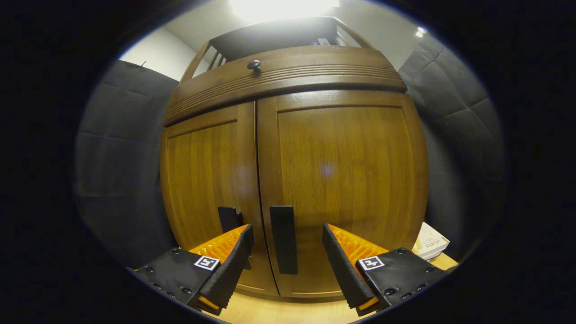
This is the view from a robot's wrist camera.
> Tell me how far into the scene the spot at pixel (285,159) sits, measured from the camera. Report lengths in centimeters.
Somewhere near 20.2 cm.
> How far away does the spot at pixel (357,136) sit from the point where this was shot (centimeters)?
About 18.4 cm.
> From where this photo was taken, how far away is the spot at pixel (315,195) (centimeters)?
Around 19.3 cm.
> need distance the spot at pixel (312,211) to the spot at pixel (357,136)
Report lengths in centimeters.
~13.6 cm
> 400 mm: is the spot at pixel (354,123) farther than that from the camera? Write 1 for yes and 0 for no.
0
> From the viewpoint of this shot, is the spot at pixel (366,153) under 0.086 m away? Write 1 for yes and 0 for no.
0
